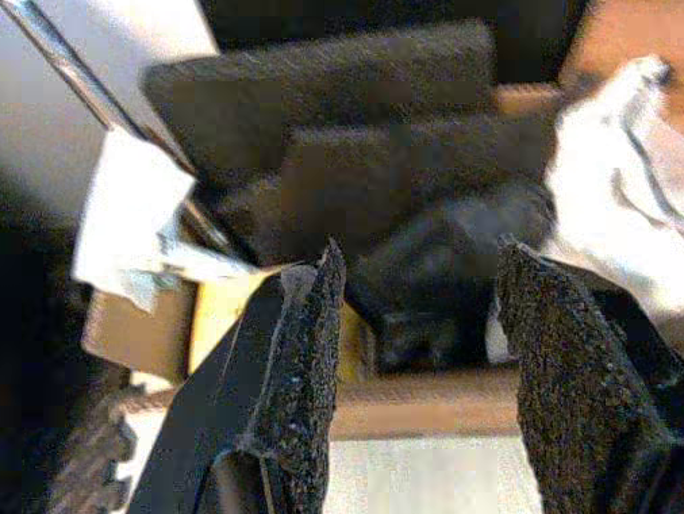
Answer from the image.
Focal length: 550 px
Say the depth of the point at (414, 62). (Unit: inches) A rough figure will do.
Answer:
14 inches
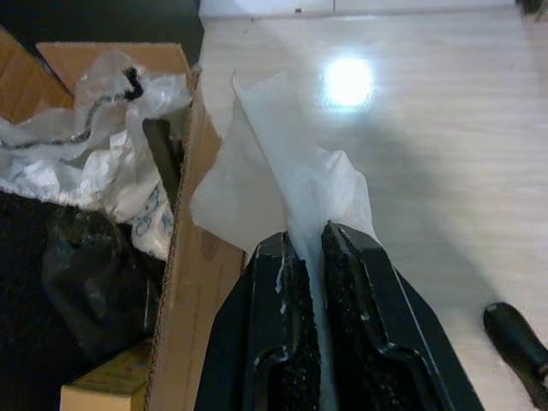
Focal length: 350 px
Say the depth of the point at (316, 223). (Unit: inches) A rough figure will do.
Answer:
4 inches
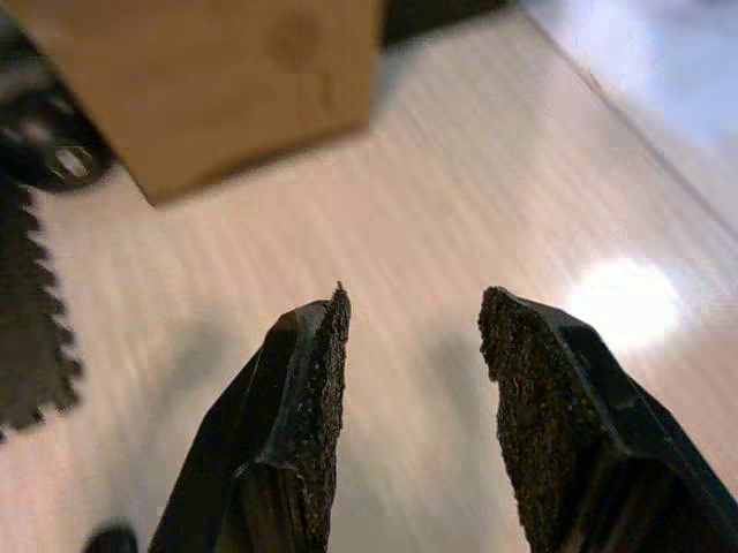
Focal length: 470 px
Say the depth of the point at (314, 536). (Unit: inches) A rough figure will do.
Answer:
3 inches
